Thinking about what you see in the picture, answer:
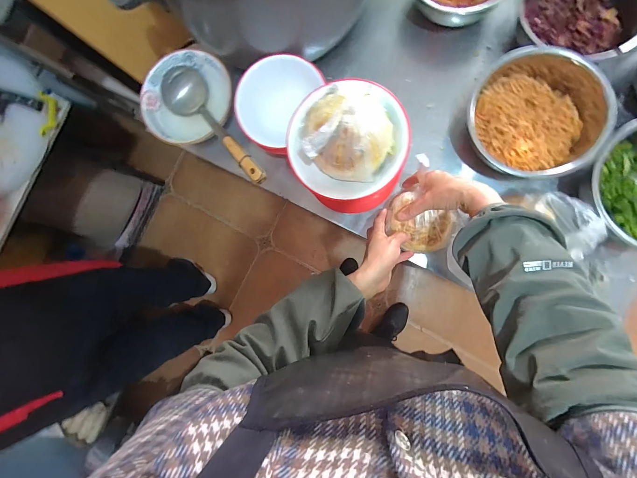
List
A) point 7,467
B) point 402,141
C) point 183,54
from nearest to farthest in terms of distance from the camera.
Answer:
1. point 402,141
2. point 183,54
3. point 7,467

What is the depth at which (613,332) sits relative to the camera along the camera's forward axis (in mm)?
266

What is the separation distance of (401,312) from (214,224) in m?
0.977

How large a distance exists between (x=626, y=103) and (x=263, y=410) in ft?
2.357

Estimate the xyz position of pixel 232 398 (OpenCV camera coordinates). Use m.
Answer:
(-0.069, 0.127, 0.239)

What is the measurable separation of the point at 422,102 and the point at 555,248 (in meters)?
0.391

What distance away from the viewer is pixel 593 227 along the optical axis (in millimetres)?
420

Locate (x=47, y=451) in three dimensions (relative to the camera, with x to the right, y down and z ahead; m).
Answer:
(-0.956, 0.751, 1.064)

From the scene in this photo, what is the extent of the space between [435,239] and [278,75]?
1.264 feet

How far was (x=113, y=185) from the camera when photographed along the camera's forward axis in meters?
1.402

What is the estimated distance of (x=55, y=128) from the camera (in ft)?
2.625

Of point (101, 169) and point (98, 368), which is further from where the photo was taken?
point (101, 169)

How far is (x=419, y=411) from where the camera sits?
0.726 feet

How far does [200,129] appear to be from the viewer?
637 mm

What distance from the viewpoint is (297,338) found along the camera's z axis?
38.0cm

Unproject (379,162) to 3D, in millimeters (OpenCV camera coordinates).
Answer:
(79, -99, 392)

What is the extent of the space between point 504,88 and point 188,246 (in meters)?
1.401

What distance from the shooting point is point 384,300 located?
52.74 inches

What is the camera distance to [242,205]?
1.459m

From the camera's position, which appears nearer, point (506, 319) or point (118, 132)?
point (506, 319)

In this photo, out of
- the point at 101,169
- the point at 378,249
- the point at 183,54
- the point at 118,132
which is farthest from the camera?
the point at 118,132

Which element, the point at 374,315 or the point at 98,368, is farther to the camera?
the point at 374,315

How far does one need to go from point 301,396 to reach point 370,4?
0.698 meters
